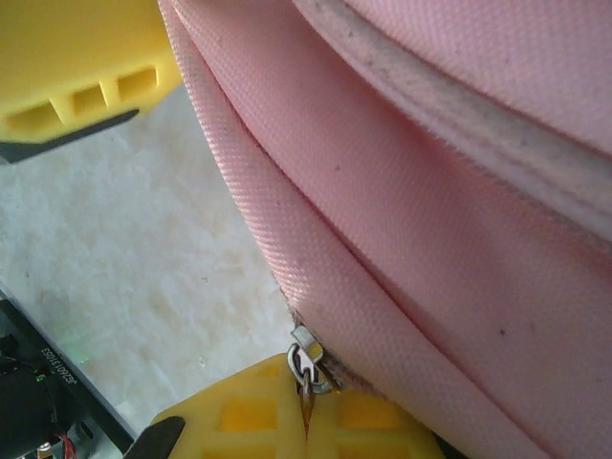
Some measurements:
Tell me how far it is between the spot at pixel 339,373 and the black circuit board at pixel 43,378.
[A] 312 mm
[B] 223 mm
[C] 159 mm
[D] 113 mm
[A]

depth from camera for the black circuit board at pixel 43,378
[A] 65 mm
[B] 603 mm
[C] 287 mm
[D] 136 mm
[C]

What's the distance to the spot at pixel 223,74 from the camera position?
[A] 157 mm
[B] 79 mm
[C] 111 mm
[B]

